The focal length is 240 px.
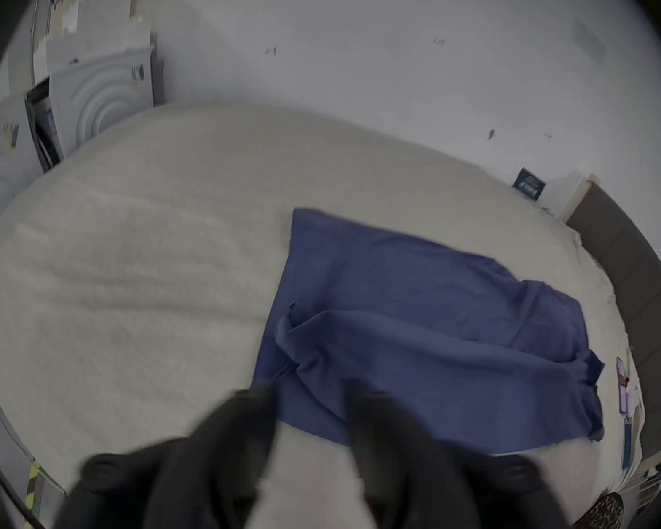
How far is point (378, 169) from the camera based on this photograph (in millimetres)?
522

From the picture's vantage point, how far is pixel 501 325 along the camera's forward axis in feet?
0.938

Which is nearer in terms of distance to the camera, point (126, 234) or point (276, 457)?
point (276, 457)

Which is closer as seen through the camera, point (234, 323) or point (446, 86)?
point (234, 323)

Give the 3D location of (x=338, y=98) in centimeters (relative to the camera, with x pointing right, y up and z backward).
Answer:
(4.5, 68.7, -83.9)

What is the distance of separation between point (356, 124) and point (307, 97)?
241 millimetres

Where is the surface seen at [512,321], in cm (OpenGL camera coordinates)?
(27.3, -8.0, -28.5)

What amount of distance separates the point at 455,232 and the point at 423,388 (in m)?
0.306

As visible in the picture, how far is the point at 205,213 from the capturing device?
30.7 cm

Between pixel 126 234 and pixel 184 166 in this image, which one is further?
pixel 184 166

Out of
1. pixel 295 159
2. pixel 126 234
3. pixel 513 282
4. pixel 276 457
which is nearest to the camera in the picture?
pixel 276 457

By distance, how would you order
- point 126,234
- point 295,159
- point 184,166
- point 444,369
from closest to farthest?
point 444,369 → point 126,234 → point 184,166 → point 295,159

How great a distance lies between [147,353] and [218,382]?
0.257 ft

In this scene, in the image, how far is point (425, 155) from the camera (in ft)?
2.428

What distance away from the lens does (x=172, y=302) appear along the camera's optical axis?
211mm

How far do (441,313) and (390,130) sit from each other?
0.881 metres

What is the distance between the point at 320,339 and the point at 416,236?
237 millimetres

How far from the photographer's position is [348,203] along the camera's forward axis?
387 mm

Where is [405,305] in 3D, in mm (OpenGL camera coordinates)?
(89, -48, -272)

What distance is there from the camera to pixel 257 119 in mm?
655

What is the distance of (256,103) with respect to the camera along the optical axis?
89.3 centimetres

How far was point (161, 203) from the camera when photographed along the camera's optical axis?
304 mm

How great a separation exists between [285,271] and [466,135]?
1006 millimetres
